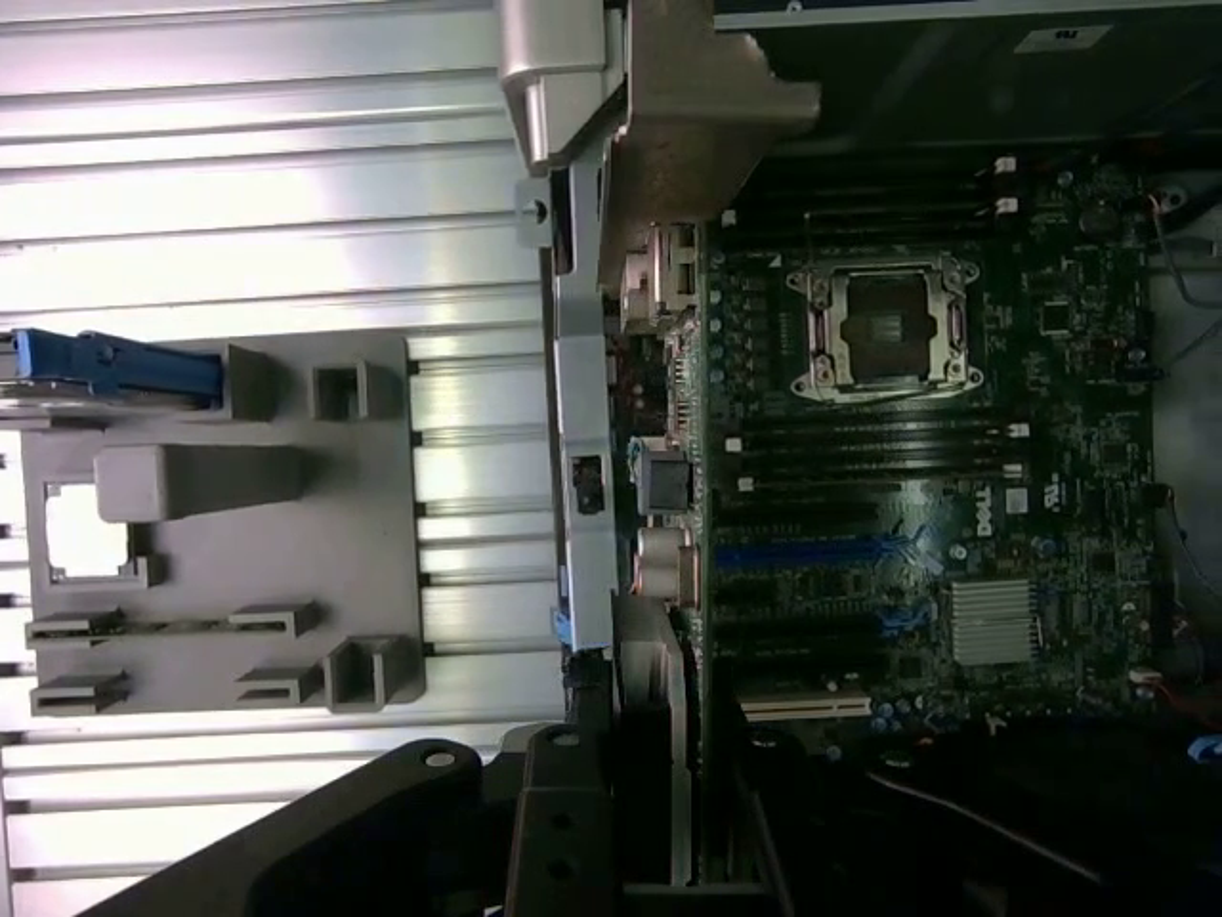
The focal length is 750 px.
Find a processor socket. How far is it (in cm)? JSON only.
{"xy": [884, 316], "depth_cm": 39.5}
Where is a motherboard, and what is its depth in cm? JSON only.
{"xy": [913, 434], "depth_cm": 39.8}
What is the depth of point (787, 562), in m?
0.401
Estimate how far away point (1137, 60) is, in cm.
30.5
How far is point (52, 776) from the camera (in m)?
0.434
